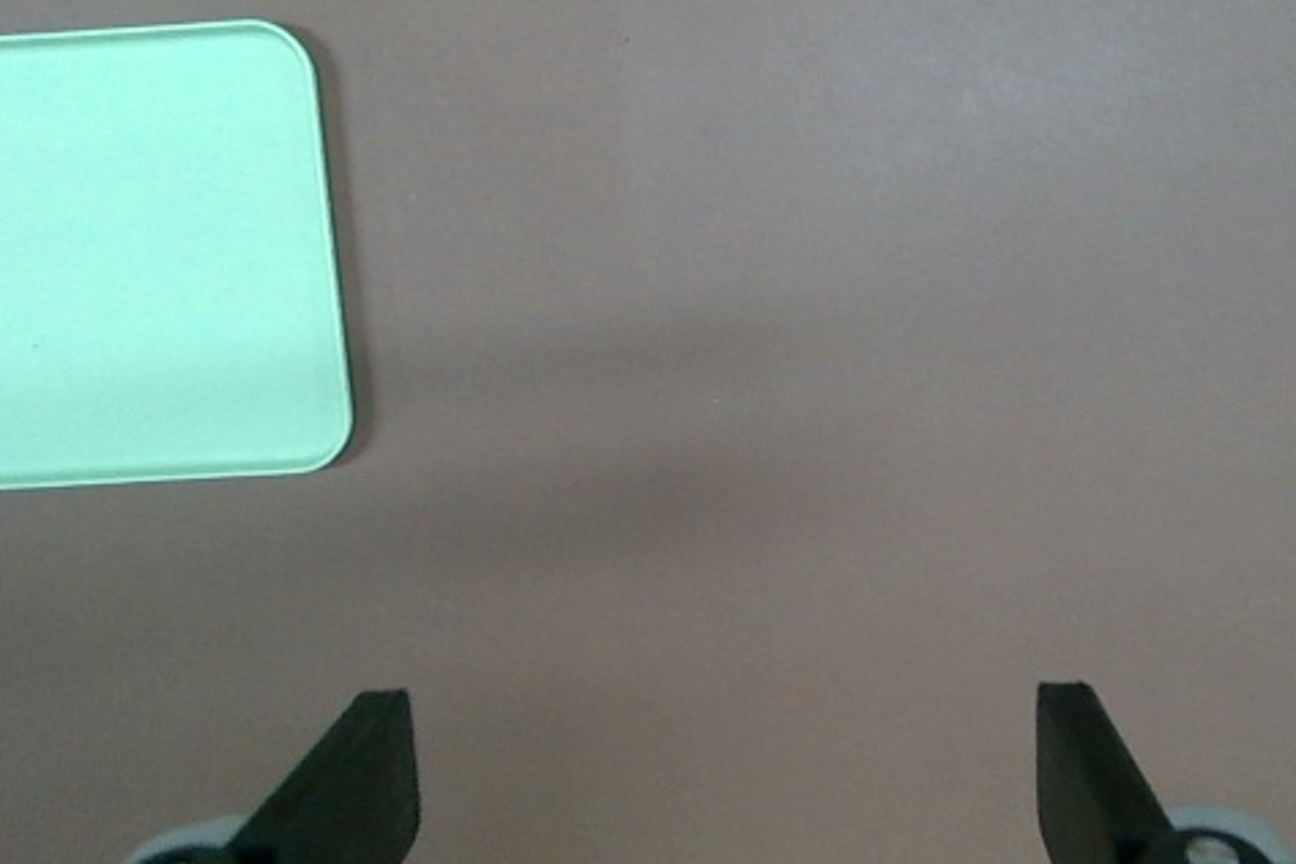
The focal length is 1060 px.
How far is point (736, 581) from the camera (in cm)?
64.5
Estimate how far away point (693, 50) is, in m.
0.608
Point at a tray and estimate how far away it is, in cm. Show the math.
Position in the image: (129, 296)
Edges: (110, 31), (135, 479)
Apparent span = sqrt((135 - 110)**2 + (479 - 31)**2) = 449 px
Physical span ~ 26.6 cm
Distance = focal length * physical span / apparent span = 1060 * 26.6 / 449 = 62.8 cm
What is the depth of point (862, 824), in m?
0.663
